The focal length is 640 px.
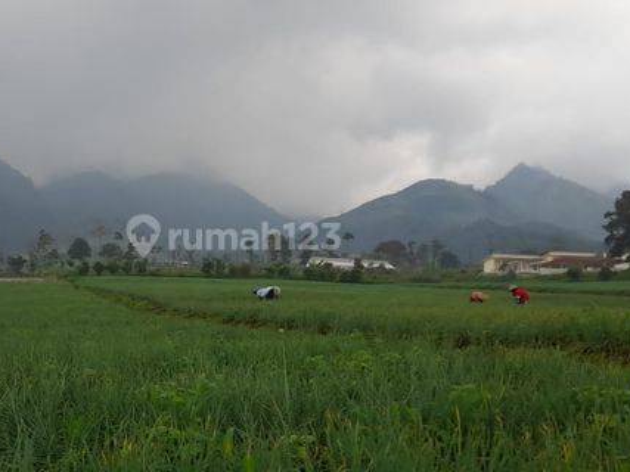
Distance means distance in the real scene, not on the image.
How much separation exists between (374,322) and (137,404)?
924 centimetres

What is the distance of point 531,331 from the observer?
1050cm

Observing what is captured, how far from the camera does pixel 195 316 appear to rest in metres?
19.3

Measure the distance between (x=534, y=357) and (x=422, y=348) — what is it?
128cm

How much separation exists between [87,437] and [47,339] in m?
6.53

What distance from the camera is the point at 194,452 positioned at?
271 centimetres

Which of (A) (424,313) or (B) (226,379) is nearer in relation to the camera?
(B) (226,379)

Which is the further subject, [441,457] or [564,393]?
[564,393]

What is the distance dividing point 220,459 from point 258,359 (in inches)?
132

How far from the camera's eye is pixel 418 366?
527 centimetres

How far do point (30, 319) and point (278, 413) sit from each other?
14.1 m

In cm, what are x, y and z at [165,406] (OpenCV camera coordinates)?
(-89, 102, 373)

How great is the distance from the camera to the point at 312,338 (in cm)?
813

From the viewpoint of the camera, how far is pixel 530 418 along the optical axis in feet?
13.1

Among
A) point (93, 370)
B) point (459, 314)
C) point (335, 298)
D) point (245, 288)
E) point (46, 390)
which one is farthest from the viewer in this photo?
point (245, 288)

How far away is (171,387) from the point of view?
4.05 meters

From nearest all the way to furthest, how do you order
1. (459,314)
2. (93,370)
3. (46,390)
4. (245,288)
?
(46,390)
(93,370)
(459,314)
(245,288)

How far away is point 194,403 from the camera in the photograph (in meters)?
3.74

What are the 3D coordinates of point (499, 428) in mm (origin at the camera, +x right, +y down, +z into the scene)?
(1009, 1071, 3719)

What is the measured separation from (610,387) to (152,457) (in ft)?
10.0

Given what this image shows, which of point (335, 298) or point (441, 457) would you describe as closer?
point (441, 457)

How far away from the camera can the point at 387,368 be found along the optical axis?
17.1 ft

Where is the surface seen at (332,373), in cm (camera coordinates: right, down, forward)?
(12, 104, 489)
